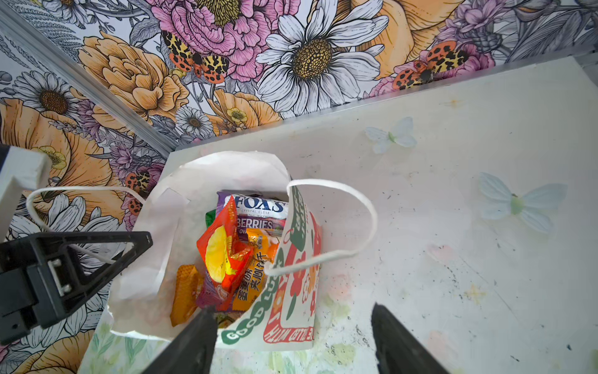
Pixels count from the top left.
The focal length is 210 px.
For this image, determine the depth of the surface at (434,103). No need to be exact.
Around 47 centimetres.

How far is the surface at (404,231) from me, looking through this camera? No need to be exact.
Around 38 centimetres.

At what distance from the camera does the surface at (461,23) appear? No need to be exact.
Around 42 centimetres.

